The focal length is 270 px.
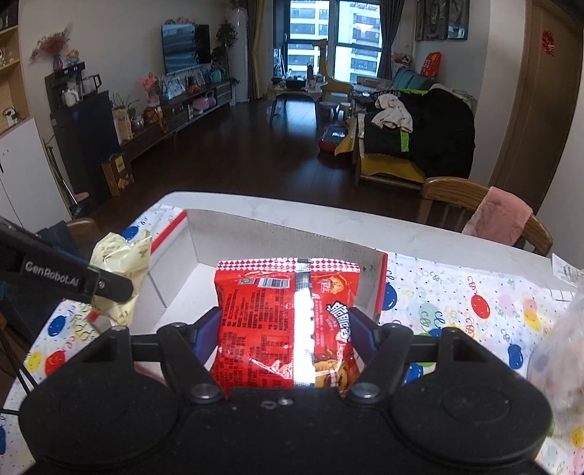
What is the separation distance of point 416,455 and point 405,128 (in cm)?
182.8

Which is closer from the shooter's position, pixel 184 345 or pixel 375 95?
pixel 184 345

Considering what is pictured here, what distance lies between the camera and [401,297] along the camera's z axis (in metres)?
0.384

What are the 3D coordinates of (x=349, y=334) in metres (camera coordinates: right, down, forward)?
(0.031, 0.043, 0.129)

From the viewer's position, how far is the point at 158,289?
1.107ft

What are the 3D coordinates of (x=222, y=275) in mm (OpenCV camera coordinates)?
(-41, 16, 167)

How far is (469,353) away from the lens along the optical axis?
0.070m

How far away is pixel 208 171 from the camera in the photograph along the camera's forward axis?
7.336 ft

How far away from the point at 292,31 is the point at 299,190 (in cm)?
373.9

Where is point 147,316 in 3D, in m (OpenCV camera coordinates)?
(-0.186, 0.090, 0.322)

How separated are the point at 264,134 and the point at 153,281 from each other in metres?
2.906

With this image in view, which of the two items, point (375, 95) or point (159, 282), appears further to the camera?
point (375, 95)

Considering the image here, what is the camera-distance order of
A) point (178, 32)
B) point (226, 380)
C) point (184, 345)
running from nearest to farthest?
point (184, 345) < point (226, 380) < point (178, 32)

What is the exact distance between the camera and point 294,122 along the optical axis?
3222 millimetres

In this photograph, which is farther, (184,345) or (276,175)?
(276,175)

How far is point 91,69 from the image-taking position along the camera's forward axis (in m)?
1.601

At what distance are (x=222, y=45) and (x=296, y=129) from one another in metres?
2.161

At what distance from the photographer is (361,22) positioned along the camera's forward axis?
3168 mm

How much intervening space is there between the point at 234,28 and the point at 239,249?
4.635 m

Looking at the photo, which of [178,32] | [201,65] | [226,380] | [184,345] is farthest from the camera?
[201,65]

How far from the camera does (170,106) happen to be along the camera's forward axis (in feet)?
8.602

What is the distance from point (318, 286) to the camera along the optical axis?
152 millimetres

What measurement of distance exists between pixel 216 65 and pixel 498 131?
3960 millimetres
